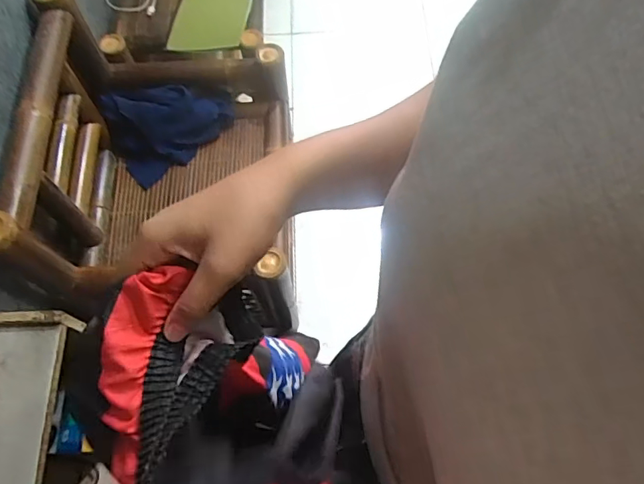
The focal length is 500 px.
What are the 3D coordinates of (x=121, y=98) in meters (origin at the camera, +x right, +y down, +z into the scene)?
(-0.458, -0.327, 1.135)

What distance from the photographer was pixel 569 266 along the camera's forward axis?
16.8 centimetres

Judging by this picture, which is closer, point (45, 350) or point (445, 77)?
point (445, 77)

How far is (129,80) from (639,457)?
3.985 ft

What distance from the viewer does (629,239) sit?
0.151 metres

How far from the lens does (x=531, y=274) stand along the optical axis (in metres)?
0.181

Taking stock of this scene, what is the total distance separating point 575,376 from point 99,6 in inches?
55.90

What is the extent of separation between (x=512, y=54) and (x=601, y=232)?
0.283ft

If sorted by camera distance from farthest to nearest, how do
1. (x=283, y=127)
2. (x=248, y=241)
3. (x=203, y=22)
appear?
1. (x=203, y=22)
2. (x=283, y=127)
3. (x=248, y=241)

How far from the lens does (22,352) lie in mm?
482

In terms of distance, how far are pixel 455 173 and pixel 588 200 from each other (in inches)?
2.66

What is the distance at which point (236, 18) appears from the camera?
155.8cm

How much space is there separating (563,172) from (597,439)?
3.53 inches

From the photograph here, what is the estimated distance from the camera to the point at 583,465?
16.7cm

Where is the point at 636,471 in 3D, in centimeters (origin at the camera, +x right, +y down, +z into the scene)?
(9.7, 7.1, 15.4)

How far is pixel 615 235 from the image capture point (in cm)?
15.5

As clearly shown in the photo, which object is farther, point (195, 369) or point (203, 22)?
point (203, 22)

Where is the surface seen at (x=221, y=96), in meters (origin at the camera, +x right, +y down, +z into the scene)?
(-0.258, -0.373, 1.273)

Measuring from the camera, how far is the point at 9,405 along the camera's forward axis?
0.463 metres

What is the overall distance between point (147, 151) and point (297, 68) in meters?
0.896

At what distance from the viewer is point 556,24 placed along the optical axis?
187 mm

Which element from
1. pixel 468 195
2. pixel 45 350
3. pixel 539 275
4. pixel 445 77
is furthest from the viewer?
pixel 45 350

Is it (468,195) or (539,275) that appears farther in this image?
(468,195)
